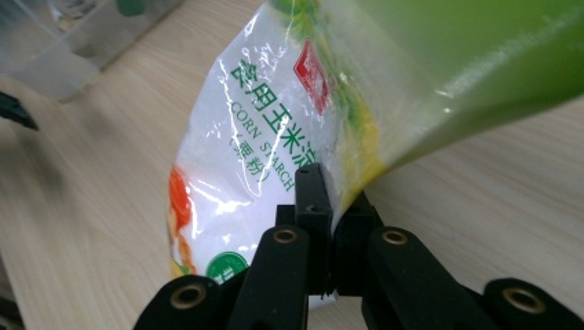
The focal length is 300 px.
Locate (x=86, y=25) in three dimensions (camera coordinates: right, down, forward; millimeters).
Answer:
(-204, -139, 294)

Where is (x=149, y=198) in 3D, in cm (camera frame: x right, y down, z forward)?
(-11.0, 2.6, 23.1)

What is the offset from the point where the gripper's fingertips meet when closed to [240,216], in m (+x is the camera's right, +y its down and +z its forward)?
(-0.036, 0.020, 0.044)

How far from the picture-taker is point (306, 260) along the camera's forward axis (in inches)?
2.46

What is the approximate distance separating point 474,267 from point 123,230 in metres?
0.230

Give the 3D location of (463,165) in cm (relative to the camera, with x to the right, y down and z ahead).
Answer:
(10.0, 0.0, 17.3)

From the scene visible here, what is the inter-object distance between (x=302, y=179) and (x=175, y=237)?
114 mm

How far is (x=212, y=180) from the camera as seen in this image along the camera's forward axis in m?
0.169

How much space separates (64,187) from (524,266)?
0.339 m

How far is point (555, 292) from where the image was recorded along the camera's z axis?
0.135 m

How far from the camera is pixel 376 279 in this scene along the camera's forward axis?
67 millimetres

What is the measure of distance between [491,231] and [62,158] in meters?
0.351

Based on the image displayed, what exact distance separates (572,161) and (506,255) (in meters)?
0.064

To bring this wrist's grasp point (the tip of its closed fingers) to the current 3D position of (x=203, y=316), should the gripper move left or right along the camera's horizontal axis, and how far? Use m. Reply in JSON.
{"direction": "left", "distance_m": 0.024}

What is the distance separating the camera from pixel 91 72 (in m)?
0.325

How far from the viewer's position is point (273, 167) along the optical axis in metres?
0.143

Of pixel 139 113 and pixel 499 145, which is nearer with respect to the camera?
pixel 499 145

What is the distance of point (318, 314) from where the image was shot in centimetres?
15.9

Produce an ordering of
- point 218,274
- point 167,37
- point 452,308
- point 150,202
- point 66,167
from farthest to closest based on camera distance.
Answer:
point 167,37 > point 66,167 > point 150,202 > point 218,274 > point 452,308

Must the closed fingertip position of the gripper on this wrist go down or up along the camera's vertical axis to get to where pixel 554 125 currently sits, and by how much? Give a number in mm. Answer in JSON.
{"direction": "up", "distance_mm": 29}

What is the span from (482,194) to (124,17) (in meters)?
0.367

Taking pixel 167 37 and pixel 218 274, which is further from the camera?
pixel 167 37

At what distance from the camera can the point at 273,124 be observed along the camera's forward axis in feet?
0.475

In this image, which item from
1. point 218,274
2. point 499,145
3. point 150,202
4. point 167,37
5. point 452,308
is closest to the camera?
point 452,308

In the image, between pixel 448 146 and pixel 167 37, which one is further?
pixel 167 37

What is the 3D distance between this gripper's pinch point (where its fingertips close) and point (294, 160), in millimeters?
23

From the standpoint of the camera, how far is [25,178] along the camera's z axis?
288 millimetres
